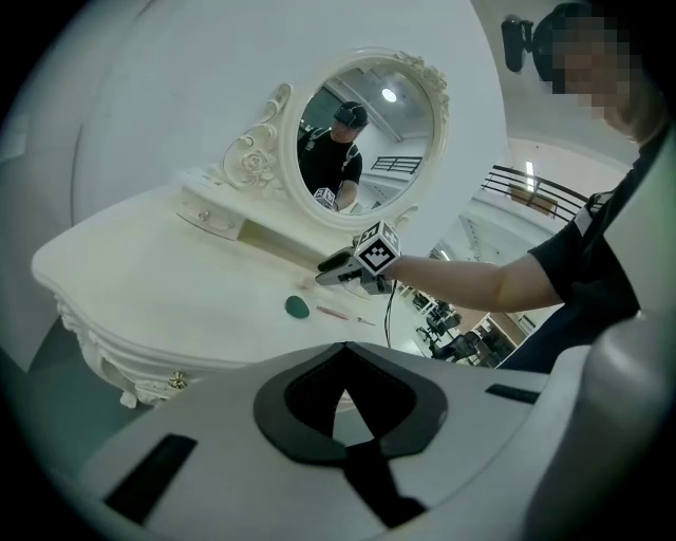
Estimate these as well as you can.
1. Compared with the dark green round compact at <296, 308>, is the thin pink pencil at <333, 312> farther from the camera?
yes
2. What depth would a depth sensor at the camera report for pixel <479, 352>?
roughly 251.9 centimeters
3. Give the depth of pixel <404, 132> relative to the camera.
roughly 379.6 centimeters
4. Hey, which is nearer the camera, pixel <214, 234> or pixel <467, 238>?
pixel <214, 234>
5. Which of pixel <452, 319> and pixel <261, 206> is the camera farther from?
pixel <452, 319>
